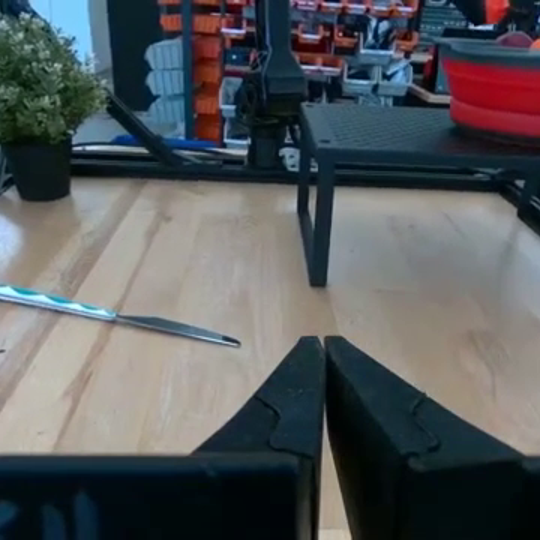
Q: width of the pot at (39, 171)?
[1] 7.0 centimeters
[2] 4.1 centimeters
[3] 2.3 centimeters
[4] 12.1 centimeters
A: 1
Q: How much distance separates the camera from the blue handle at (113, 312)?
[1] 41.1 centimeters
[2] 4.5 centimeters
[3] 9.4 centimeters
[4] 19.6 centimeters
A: 1
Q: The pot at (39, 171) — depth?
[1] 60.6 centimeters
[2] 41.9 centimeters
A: 1
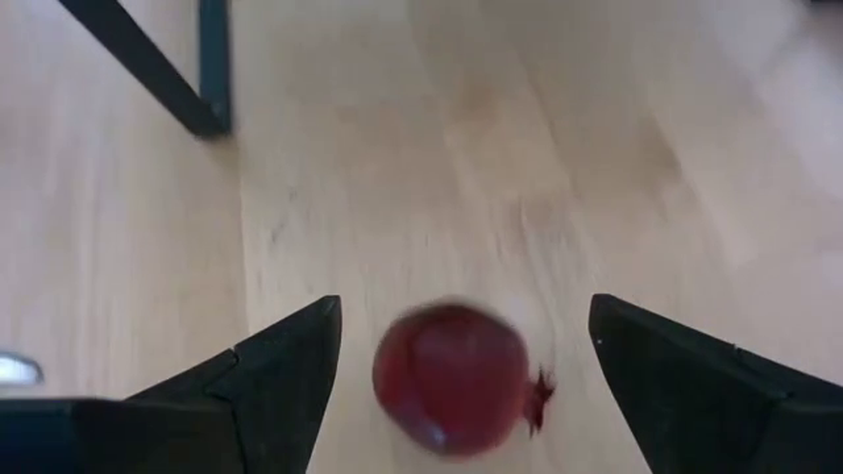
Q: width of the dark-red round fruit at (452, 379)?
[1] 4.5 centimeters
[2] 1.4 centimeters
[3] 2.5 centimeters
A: 1
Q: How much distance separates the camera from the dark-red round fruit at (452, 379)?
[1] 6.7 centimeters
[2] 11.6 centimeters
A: 2
